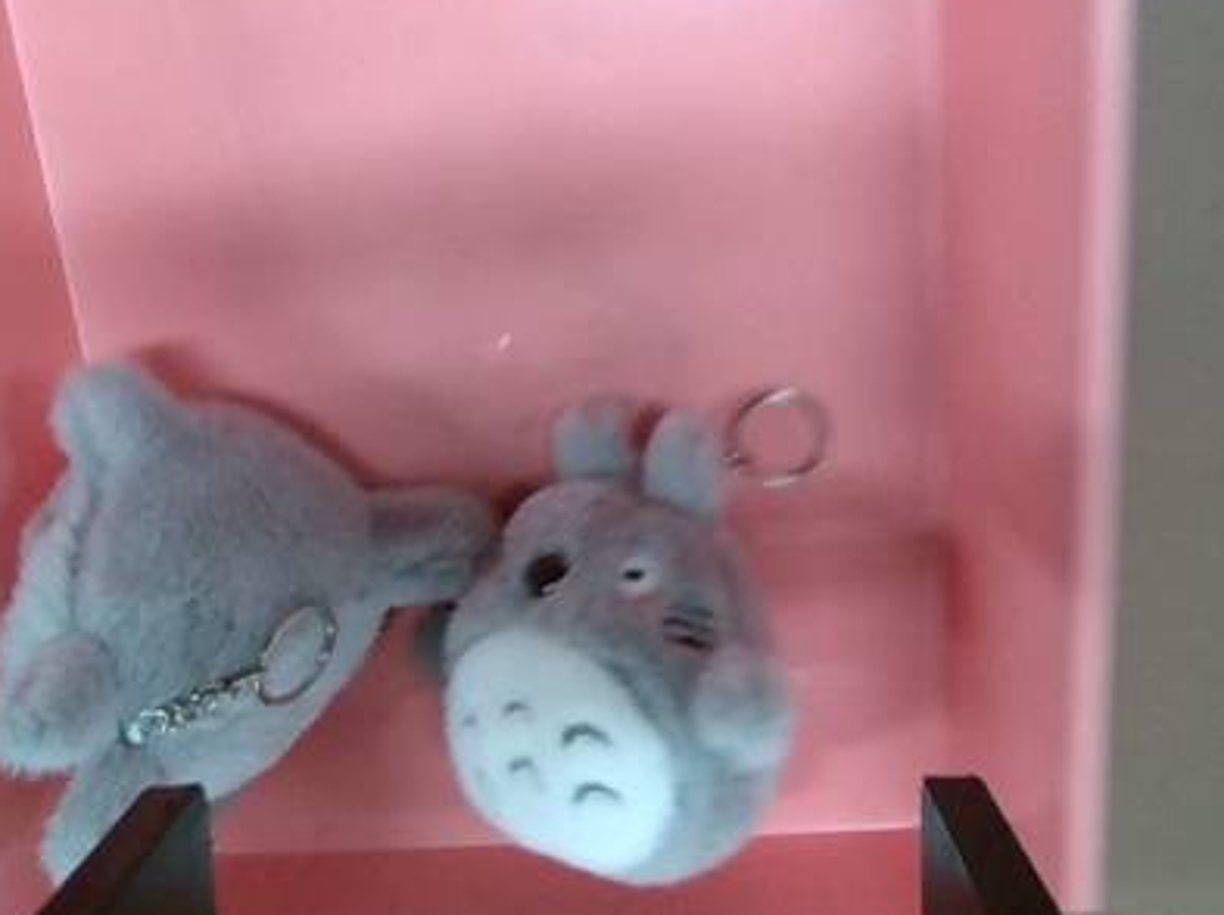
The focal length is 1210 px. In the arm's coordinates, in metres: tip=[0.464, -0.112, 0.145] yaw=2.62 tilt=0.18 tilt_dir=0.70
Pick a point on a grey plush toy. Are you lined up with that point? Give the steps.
Grey plush toy: pixel (608, 661)
Going straight down, the gripper lands at: (634, 430)
Error right in the picture ~ -0.003 m
Error up in the picture ~ -0.034 m
Picture right, in the arm's axes = (cos(yaw), sin(yaw)) = (cos(2.62), sin(2.62)) = (-0.867, 0.498)
Picture up, in the arm's axes = (-sin(yaw), cos(yaw)) = (-0.498, -0.867)
Move = error right * picture right + error up * picture up = -0.003 * (-0.867, 0.498) + (-0.034) * (-0.498, -0.867) = (0.020, 0.028) m
Target = tip + move = (0.464, -0.112) + (0.020, 0.028) = (0.484, -0.084) m
Length of the move = sqrt(0.020**2 + 0.028**2) = 0.034 m
Lined up (within 0.02 m)? 0.034 >= 0.02, so no
